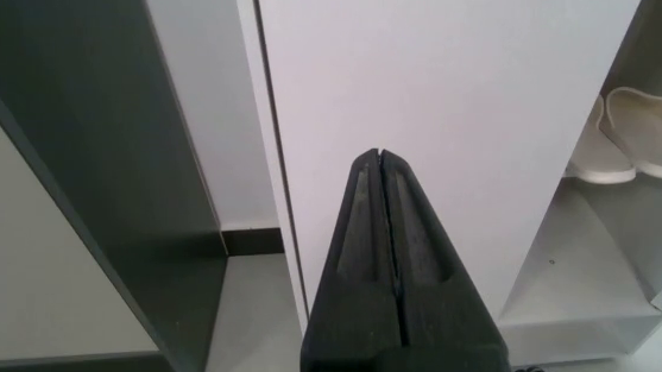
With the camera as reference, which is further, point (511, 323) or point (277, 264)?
point (277, 264)

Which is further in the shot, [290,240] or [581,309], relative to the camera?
[581,309]

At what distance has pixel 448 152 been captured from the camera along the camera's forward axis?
0.958ft

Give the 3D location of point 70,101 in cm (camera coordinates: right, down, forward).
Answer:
(-20.7, -6.7, 31.8)

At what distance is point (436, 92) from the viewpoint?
257 mm

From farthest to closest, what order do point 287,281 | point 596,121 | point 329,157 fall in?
point 287,281 → point 596,121 → point 329,157

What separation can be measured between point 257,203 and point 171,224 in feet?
0.62

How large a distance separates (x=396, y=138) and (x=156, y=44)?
1.146 ft

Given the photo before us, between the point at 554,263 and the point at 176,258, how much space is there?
1.673 feet

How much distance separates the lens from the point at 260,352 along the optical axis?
611 mm

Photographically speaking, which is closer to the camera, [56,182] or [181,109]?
[56,182]

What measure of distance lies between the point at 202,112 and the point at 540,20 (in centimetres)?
44.3

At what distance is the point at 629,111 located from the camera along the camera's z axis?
0.43 m

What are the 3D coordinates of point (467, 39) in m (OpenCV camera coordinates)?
(0.083, -0.089, 0.234)

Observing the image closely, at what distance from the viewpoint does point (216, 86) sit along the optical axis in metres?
0.52

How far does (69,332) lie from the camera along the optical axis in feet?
1.43

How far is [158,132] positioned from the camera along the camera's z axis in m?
0.47

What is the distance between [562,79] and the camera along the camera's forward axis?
10.02 inches

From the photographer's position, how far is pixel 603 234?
0.56m

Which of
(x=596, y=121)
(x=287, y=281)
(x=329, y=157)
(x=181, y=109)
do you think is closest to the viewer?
(x=329, y=157)

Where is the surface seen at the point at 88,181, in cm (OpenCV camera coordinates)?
(-20.4, -0.4, 33.7)

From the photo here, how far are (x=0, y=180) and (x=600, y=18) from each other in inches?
16.34

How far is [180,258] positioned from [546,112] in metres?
0.46
